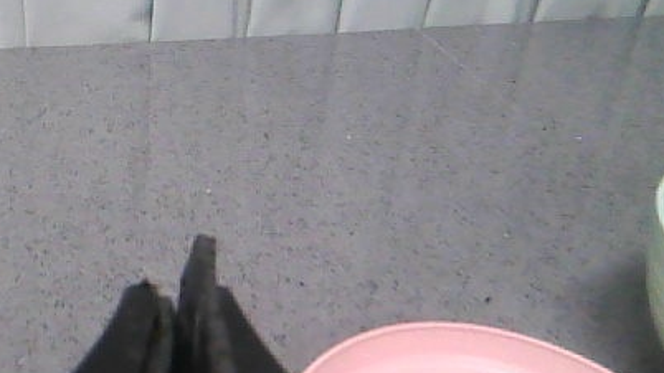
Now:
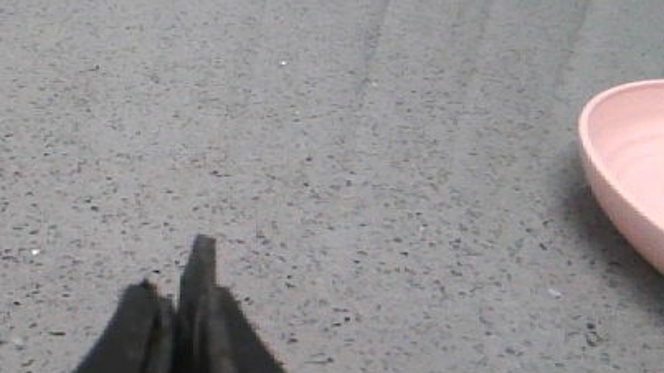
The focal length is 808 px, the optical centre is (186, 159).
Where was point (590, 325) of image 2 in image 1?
out of view
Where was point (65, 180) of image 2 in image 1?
out of view
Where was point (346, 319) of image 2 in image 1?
out of view
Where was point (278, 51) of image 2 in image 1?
[20, 348]
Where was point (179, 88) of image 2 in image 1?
out of view
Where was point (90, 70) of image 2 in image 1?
out of view
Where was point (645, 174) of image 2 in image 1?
out of view
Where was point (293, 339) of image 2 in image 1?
out of view
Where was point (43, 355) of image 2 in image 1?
out of view
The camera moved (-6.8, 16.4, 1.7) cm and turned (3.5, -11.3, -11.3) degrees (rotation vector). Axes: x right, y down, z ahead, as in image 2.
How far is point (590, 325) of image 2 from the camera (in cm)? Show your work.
Match in image 1: out of view, so can't triangulate
Depth by eye ≈ 23.3 cm
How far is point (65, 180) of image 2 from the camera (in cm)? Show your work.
Match in image 1: out of view, so can't triangulate
Depth by eye ≈ 27.2 cm
